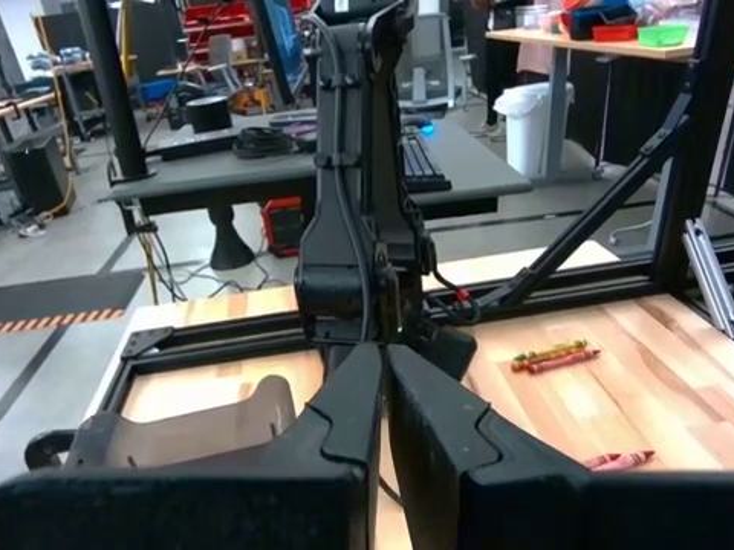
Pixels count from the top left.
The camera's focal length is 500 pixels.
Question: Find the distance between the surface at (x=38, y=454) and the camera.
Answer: around 488 millimeters

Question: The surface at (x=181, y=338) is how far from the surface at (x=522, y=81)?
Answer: around 3702 millimeters

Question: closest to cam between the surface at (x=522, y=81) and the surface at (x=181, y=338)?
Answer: the surface at (x=181, y=338)

